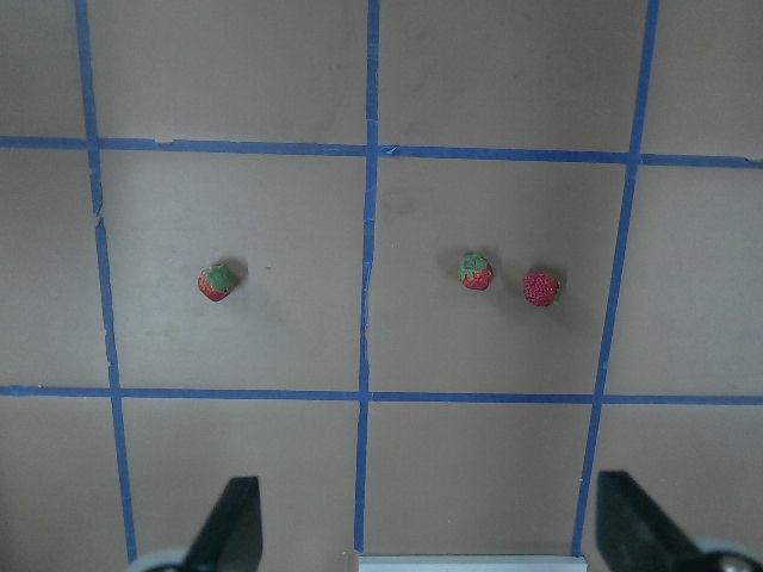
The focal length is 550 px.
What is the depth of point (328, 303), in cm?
52.7
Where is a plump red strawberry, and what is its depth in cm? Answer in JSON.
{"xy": [541, 286], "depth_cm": 50.3}
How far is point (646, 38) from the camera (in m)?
0.47
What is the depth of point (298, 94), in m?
0.48
